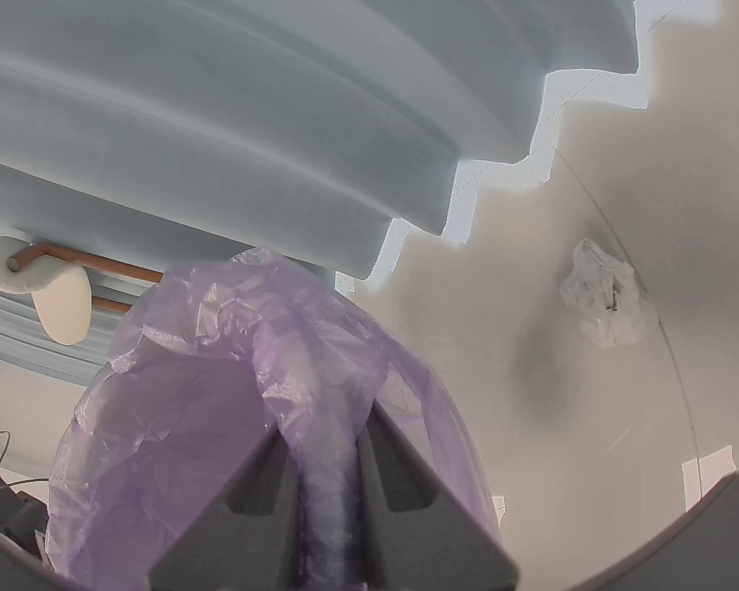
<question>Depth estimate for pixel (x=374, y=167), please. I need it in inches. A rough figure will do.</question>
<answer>15 inches</answer>
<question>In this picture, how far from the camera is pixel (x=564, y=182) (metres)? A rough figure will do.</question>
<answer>0.35 metres</answer>
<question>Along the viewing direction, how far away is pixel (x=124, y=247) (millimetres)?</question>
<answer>426 millimetres</answer>
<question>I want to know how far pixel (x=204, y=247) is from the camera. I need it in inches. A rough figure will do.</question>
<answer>20 inches</answer>
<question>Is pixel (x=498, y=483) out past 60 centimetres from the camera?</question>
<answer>No</answer>
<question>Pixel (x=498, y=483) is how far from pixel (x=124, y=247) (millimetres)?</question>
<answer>711 millimetres</answer>
